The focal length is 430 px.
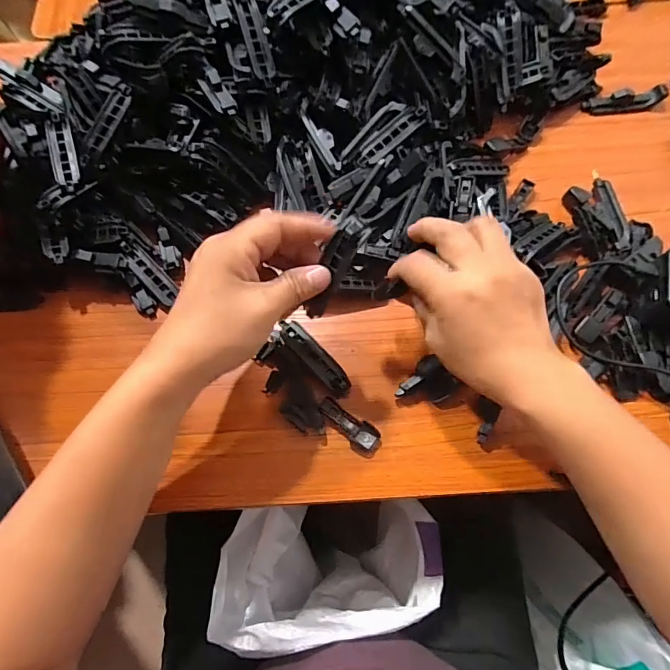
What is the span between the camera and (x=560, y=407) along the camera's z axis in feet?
0.83

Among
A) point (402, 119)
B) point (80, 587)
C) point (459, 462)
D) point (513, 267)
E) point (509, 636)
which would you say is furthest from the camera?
point (509, 636)

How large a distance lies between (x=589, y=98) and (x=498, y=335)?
0.34 metres

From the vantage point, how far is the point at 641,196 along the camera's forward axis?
0.43m

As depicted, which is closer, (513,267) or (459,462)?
(513,267)

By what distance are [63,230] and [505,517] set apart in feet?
1.67

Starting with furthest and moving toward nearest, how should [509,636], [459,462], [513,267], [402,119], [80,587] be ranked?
[509,636], [402,119], [459,462], [513,267], [80,587]

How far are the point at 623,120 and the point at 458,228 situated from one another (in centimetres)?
30.3

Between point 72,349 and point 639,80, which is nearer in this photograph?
point 72,349

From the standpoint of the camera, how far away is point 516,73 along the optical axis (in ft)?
1.35

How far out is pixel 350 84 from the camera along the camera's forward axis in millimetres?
385

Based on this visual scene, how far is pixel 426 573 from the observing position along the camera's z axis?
0.41 meters

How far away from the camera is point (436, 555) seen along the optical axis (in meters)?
0.42

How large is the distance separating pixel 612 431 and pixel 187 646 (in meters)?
0.44

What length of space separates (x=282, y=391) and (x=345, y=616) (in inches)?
8.84

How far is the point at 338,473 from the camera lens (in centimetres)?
31.5

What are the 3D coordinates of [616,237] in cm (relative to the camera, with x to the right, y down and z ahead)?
(23.6, -8.1, 38.3)

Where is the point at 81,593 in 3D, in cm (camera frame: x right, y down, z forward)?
(-13.9, 14.1, 22.3)

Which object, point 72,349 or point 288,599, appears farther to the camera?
point 288,599

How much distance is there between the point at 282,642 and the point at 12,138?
0.49 metres

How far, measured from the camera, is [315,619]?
37.9 cm

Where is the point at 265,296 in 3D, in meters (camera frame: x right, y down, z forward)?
(-0.039, -0.021, 0.239)

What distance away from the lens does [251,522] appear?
0.41 meters
